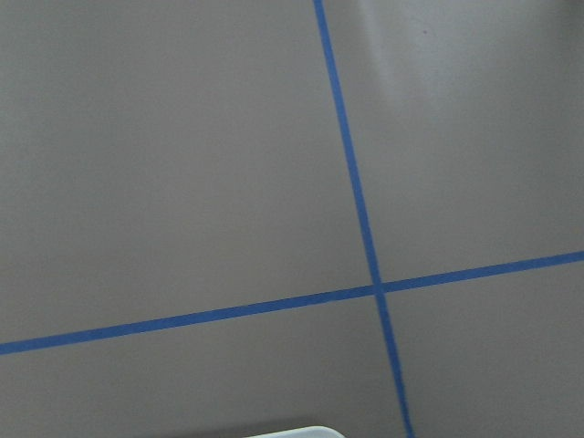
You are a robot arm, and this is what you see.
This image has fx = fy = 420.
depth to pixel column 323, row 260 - 43 cm.
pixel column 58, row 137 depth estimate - 44 cm.
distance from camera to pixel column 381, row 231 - 44 cm.
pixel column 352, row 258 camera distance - 43 cm.
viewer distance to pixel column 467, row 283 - 43 cm.
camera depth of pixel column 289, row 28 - 48 cm.
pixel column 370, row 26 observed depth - 49 cm.
